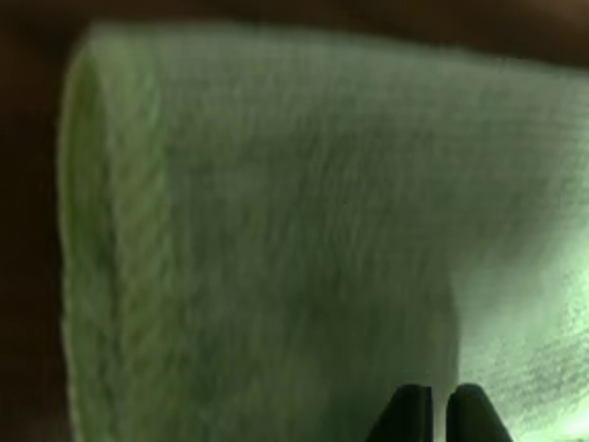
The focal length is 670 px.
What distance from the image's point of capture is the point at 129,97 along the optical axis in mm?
87

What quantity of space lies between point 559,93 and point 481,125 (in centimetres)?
2.2

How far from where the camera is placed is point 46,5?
8.7 cm

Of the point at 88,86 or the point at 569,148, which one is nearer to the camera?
the point at 88,86

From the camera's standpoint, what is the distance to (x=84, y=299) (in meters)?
0.096

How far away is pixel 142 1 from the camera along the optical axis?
0.092 metres

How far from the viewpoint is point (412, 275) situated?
4.42 inches

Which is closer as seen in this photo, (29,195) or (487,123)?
(29,195)

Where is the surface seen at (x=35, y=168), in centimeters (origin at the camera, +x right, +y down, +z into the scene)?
(-3.2, -0.7, 9.1)

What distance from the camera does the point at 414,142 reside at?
10.7cm

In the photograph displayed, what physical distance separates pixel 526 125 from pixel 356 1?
39mm

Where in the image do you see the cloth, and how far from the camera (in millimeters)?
(491, 224), 119 millimeters

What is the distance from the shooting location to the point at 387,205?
0.350ft

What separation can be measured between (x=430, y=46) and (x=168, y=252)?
0.189 feet

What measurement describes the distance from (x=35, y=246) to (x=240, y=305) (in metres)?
0.027

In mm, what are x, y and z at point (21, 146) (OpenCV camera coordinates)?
(-33, -9, 90)

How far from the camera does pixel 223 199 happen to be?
0.094 meters
